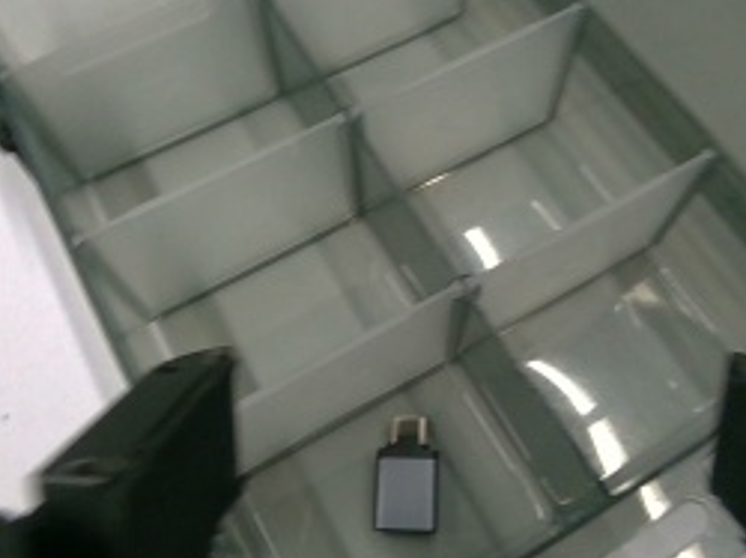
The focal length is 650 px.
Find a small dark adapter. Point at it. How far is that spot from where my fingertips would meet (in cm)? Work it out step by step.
Where the fingertips would meet: pixel (462, 374), depth: about 11.2 cm
Small dark adapter: pixel (398, 478), depth: about 14.7 cm
Ahead = object depth - fingertip depth = 14.7 - 11.2 = 3.5 cm
Right of the fingertips: about -1.2 cm
Down from the fingertips: about 2.6 cm
Total distance = sqrt(ahead^2 + right^2 + down^2) = sqrt(3.5^2 + (-1.2)^2 + 2.6^2) = 4.5 cm
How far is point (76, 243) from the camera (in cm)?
13.0
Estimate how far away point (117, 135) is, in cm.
17.4
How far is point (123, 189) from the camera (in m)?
0.183
